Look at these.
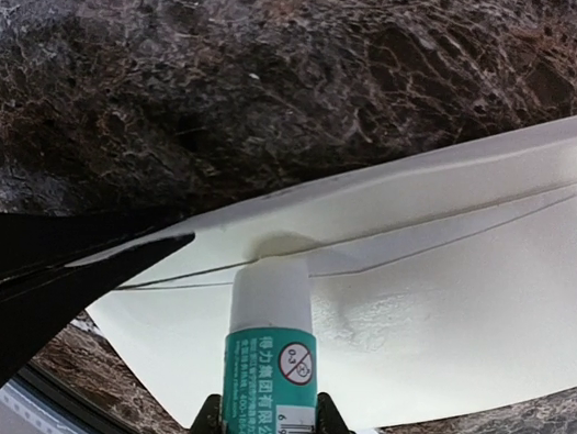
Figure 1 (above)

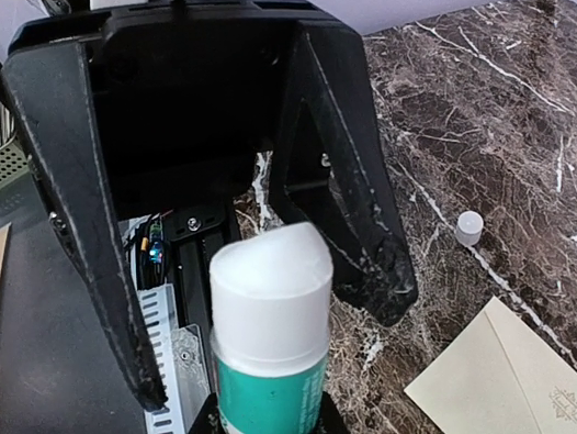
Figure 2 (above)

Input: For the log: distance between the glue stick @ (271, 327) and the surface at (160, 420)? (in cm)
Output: About 30.1 cm, straight-line.
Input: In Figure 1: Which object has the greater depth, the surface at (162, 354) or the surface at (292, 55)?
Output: The surface at (162, 354), by depth.
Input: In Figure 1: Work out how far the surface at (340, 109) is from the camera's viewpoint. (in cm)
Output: 8.5 cm.
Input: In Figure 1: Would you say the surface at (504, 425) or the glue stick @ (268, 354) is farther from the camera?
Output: The surface at (504, 425) is further.
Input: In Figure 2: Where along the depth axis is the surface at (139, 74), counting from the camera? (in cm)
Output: Looks like 8.9 cm.
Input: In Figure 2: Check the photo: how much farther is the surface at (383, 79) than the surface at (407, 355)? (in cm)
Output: Roughly 18.9 cm.
